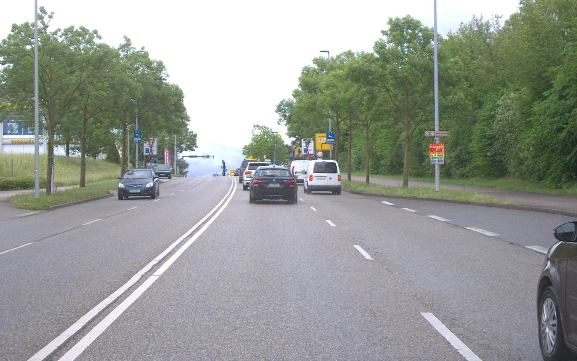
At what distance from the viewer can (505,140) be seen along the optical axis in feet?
181

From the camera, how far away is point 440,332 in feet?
30.6

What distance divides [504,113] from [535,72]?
9.86m

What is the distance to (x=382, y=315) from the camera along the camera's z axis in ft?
34.0

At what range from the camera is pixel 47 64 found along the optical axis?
138ft

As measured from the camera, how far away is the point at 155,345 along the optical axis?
28.2 feet

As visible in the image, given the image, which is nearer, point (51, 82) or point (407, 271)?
point (407, 271)

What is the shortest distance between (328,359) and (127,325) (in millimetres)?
2347

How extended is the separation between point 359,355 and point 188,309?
9.47 feet

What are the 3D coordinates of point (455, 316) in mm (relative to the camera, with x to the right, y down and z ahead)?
(1706, 1398, 10395)

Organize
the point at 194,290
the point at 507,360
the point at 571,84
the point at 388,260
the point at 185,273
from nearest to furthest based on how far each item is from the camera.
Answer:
the point at 507,360, the point at 194,290, the point at 185,273, the point at 388,260, the point at 571,84

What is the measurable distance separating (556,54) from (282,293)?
3575cm

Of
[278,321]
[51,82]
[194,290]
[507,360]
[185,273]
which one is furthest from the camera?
[51,82]

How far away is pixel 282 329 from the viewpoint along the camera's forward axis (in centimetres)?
943

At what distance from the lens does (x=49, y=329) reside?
9551 mm

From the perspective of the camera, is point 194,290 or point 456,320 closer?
point 456,320

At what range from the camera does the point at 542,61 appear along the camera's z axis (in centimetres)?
4622

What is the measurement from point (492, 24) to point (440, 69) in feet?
42.8

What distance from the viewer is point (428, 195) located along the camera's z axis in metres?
43.0

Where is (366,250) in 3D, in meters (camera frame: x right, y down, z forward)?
(1.39, 1.28, 17.93)

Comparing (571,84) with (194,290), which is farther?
(571,84)

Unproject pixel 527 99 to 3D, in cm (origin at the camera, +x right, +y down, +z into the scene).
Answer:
(1151, -368, 4919)

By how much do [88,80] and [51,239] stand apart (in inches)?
1275
